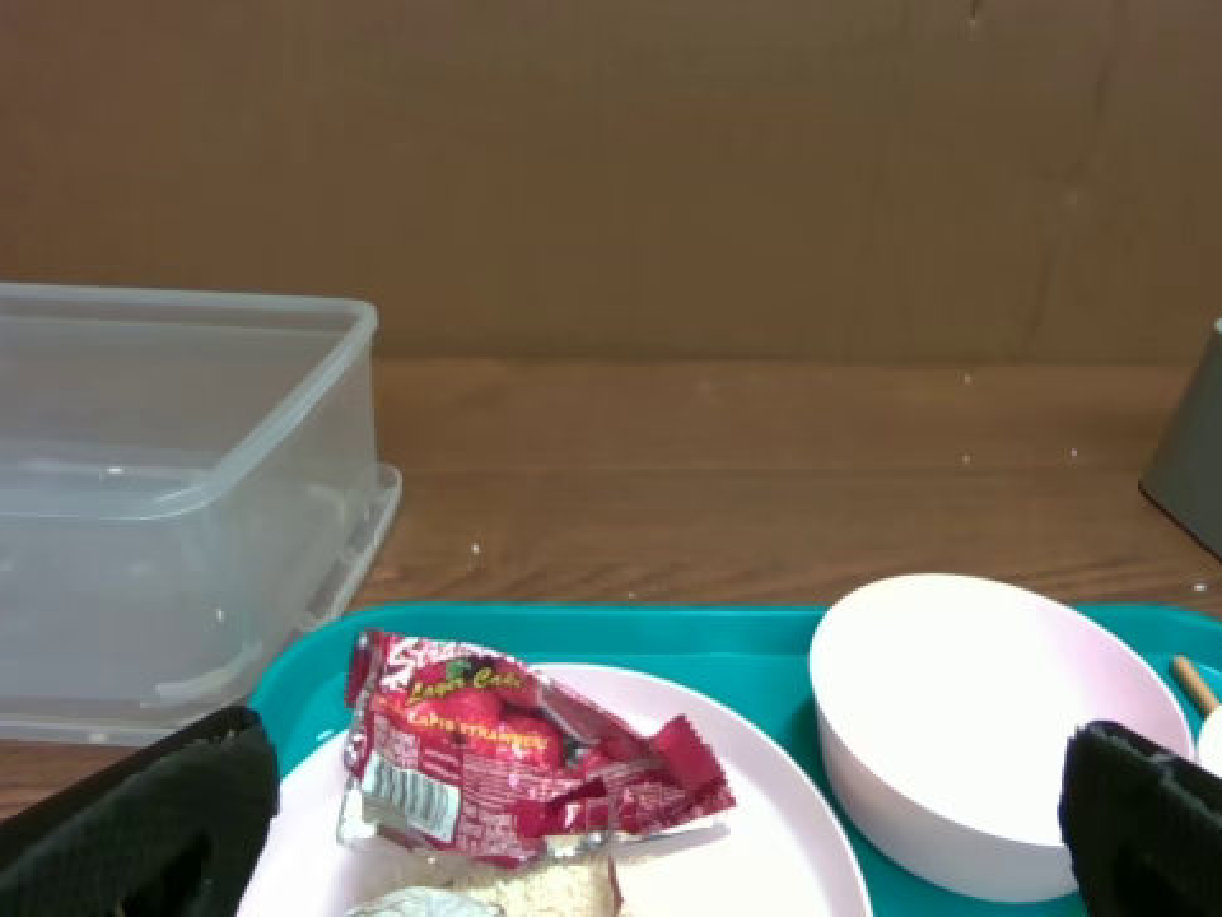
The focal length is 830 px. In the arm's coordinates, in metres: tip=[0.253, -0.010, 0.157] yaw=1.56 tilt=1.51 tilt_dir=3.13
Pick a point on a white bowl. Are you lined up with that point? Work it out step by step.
White bowl: pixel (966, 671)
Spot straight below the gripper: below the image
Gap right in the image ≈ 0.122 m
Gap up in the image ≈ 0.172 m
Image right, in the arm's axes = (cos(yaw), sin(yaw)) = (cos(1.56), sin(1.56)) = (0.011, 1.000)
Image up, in the arm's axes = (-sin(yaw), cos(yaw)) = (-1.000, 0.011)
Move = gap right · image right + gap up · image up = 0.122 · (0.011, 1.000) + 0.172 · (-1.000, 0.011) = (-0.171, 0.124) m
Target = tip + move = (0.253, -0.010) + (-0.171, 0.124) = (0.082, 0.114) m
Length of the move = √((-0.171)² + 0.124²) = 0.211 m
Lined up (within 0.02 m)? 0.211 ≥ 0.02, so no
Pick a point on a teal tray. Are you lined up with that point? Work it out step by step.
Teal tray: pixel (729, 650)
Spot straight below the gripper: below the image
Gap right in the image ≈ 0.033 m
Gap up in the image ≈ 0.195 m
Image right, in the arm's axes = (cos(yaw), sin(yaw)) = (cos(1.56), sin(1.56)) = (0.011, 1.000)
Image up, in the arm's axes = (-sin(yaw), cos(yaw)) = (-1.000, 0.011)
Move = gap right · image right + gap up · image up = 0.033 · (0.011, 1.000) + 0.195 · (-1.000, 0.011) = (-0.195, 0.035) m
Target = tip + move = (0.253, -0.010) + (-0.195, 0.035) = (0.058, 0.025) m
Length of the move = √((-0.195)² + 0.035²) = 0.198 m
Lined up (within 0.02 m)? 0.198 ≥ 0.02, so no
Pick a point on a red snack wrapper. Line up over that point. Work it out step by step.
Red snack wrapper: pixel (497, 765)
Spot straight below the gripper: below the image
Gap right in the image ≈ -0.048 m
Gap up in the image ≈ 0.116 m
Image right, in the arm's axes = (cos(yaw), sin(yaw)) = (cos(1.56), sin(1.56)) = (0.011, 1.000)
Image up, in the arm's axes = (-sin(yaw), cos(yaw)) = (-1.000, 0.011)
Move = gap right · image right + gap up · image up = -0.048 · (0.011, 1.000) + 0.116 · (-1.000, 0.011) = (-0.117, -0.047) m
Target = tip + move = (0.253, -0.010) + (-0.117, -0.047) = (0.136, -0.057) m
Length of the move = √((-0.117)² + (-0.047)²) = 0.126 m
Lined up before moving (within 0.02 m)? 0.126 ≥ 0.02, so no
